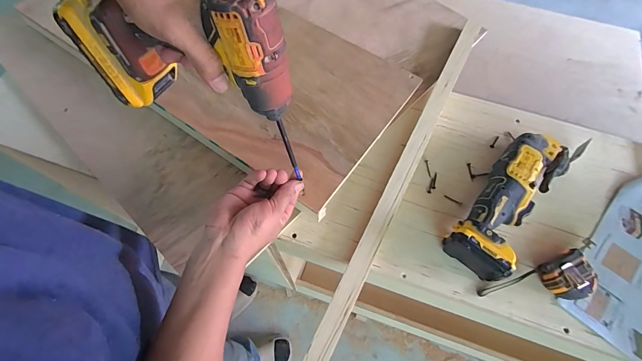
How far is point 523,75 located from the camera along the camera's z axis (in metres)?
1.757

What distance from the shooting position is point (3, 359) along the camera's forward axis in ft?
0.604

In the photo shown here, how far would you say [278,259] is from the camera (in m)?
0.678

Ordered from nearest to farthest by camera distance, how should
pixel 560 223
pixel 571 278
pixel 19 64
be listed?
1. pixel 571 278
2. pixel 560 223
3. pixel 19 64

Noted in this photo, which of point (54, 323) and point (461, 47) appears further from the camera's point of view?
point (461, 47)

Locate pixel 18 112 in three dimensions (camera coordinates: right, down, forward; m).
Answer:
(-0.550, -0.124, 0.586)

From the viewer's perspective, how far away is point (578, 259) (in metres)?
0.459

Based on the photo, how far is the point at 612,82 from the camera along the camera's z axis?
5.471ft

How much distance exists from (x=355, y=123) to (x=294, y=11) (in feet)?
1.110

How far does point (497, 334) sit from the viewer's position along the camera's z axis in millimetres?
1143

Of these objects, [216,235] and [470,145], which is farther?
[470,145]

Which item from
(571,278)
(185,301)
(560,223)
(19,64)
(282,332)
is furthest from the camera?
(282,332)

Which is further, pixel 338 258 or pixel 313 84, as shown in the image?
pixel 313 84

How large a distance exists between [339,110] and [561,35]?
5.982 ft

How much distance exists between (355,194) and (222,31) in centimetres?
33.0

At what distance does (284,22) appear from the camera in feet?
2.190

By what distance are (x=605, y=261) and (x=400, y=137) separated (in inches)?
14.11

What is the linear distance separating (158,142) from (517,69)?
6.171 feet

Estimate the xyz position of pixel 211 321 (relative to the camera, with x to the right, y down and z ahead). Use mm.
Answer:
(-116, 149, 340)

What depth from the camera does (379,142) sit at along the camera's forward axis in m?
0.564

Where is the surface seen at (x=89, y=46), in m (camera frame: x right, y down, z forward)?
(-0.238, -0.138, 0.332)

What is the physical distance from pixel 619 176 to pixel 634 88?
159.8 cm

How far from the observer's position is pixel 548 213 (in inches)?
20.39
